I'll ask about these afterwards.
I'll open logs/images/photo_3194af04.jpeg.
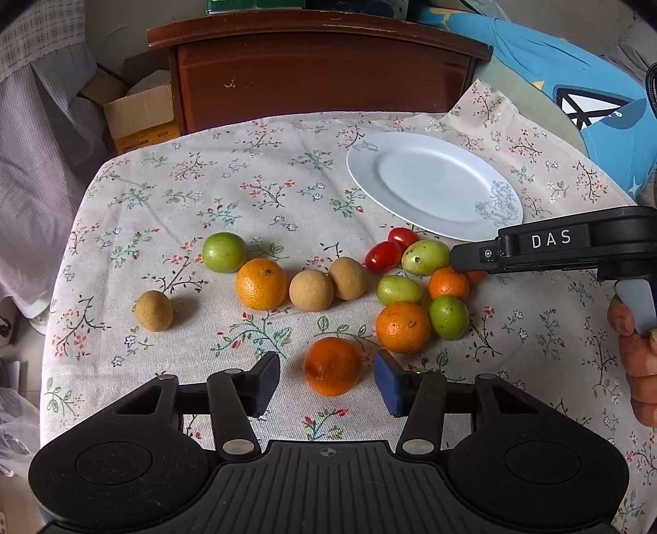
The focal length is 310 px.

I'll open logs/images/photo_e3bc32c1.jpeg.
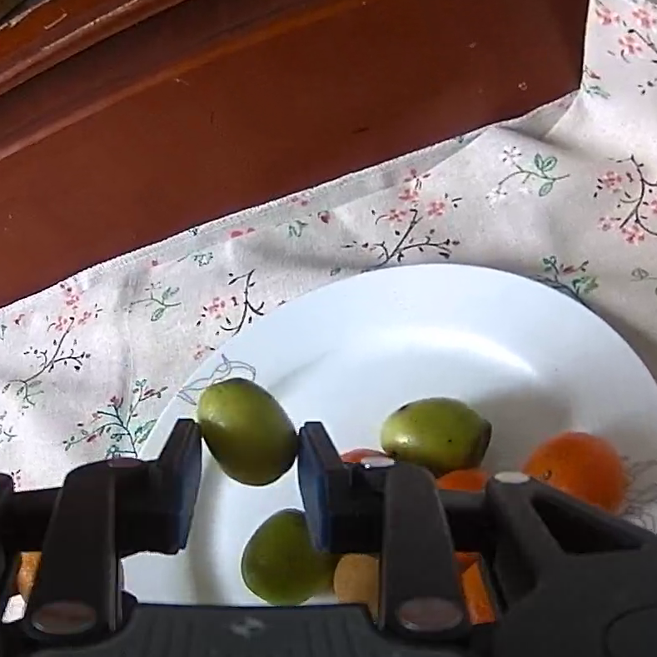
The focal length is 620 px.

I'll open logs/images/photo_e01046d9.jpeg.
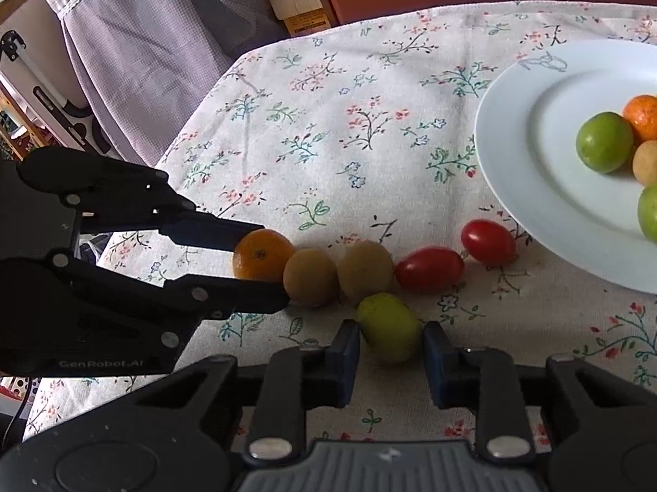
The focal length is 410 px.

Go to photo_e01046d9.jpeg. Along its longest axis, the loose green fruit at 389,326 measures 28 mm.
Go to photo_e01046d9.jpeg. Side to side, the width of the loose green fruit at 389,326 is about 20 mm.
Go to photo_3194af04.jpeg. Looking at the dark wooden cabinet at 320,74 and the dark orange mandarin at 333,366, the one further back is the dark wooden cabinet.
